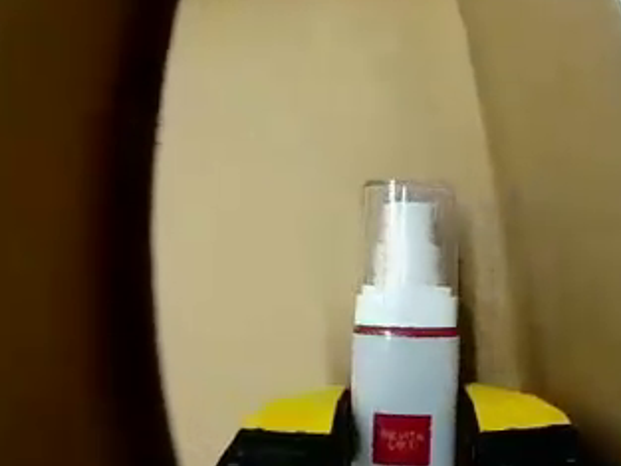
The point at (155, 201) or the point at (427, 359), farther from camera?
point at (155, 201)
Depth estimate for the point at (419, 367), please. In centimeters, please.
10.0
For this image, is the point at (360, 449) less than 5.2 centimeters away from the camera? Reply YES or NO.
NO.
